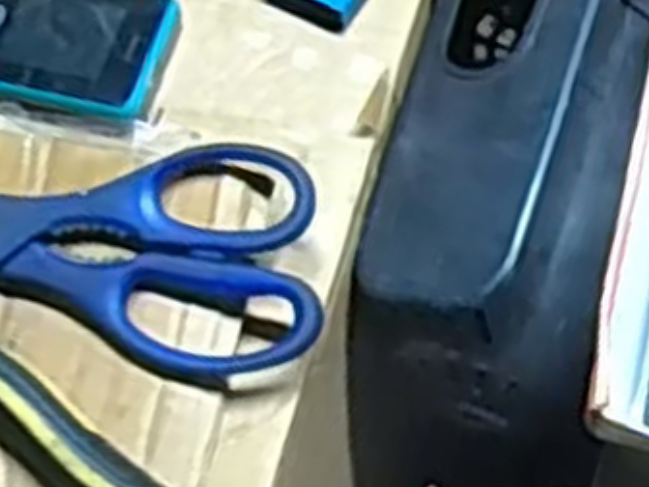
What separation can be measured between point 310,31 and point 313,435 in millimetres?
149

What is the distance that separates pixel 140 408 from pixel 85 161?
8.7 cm

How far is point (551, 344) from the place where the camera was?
1.581ft

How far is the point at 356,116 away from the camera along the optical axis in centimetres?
50.2

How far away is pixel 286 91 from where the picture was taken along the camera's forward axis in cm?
51.7

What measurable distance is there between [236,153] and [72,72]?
8.5cm

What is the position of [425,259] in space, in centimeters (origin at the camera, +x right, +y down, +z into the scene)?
(3.5, 0.6, 48.8)

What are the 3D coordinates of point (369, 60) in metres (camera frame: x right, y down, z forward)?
(0.016, -0.067, 0.513)

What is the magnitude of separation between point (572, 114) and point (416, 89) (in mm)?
67

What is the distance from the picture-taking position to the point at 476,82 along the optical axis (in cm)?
50.6

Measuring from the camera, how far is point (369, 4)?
20.80 inches

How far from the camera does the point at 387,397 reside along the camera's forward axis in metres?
0.510

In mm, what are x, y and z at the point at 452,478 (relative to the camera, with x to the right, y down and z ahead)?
(46, 83, 506)

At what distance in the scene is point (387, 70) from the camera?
0.508m

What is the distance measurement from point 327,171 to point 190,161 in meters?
0.051

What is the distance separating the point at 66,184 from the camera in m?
0.484

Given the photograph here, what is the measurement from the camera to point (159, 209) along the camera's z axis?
468 millimetres

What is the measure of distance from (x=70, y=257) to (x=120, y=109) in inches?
2.29
